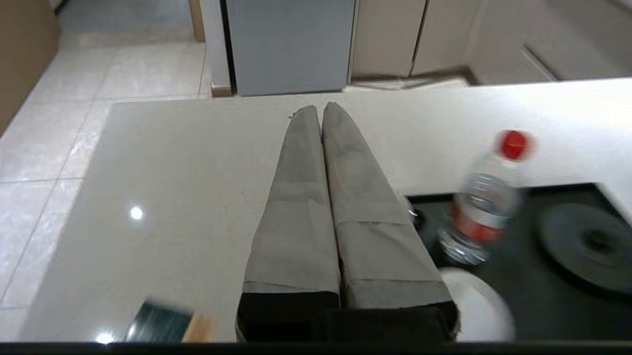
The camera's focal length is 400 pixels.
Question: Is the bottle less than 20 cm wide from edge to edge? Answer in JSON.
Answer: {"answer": true}

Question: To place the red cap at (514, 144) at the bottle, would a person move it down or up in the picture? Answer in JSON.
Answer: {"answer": "down"}

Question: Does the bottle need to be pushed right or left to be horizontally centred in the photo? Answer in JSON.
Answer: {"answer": "left"}

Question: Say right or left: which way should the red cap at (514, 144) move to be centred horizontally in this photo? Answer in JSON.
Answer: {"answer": "left"}

